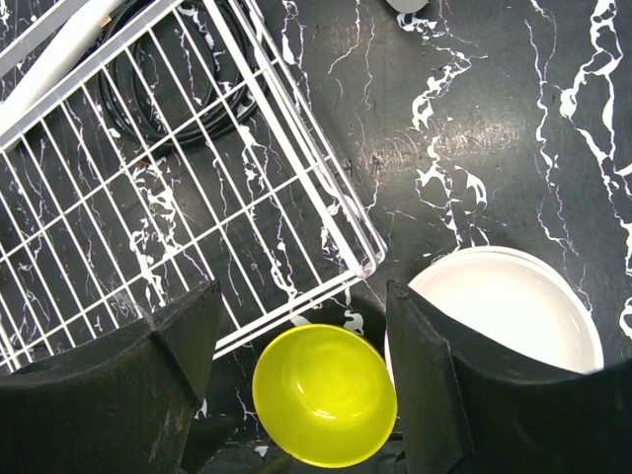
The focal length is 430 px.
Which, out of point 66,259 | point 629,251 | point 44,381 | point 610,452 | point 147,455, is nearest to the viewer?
point 610,452

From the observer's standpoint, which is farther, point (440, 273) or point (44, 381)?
point (440, 273)

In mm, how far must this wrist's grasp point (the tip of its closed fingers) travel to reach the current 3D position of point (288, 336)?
195

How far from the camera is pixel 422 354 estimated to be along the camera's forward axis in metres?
0.10

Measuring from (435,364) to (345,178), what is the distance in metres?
0.28

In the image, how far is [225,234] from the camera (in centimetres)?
39.0

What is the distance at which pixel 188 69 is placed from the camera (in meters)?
0.39

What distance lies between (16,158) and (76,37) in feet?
0.49

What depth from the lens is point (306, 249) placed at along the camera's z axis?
1.225 ft

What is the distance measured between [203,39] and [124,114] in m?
0.10

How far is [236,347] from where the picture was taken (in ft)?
1.25

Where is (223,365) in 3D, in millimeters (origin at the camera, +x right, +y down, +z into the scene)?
(-87, 121, 402)

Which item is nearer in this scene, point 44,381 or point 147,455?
point 44,381

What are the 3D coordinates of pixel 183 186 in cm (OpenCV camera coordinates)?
(-12.3, -4.7, 40.0)

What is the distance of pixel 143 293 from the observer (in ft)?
1.37

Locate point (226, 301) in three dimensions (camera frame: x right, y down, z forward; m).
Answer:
(-0.083, 0.060, 0.397)

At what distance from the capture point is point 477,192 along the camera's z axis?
33.4cm

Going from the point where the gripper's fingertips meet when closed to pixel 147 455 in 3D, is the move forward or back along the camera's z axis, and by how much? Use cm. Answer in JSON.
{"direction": "back", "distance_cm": 6.3}

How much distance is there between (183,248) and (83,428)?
1.135 feet

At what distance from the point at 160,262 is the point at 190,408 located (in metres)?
0.32

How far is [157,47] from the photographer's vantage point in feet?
1.30

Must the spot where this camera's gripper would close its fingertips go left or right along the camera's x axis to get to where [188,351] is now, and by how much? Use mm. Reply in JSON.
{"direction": "left", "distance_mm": 28}

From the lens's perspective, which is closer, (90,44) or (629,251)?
(629,251)

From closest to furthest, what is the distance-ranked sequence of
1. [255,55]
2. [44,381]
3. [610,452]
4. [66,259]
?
[610,452] → [44,381] → [255,55] → [66,259]

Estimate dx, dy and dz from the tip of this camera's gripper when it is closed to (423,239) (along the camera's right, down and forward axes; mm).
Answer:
(93, -17, 198)

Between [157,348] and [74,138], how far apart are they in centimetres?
41.2

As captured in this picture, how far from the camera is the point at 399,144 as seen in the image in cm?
34.7
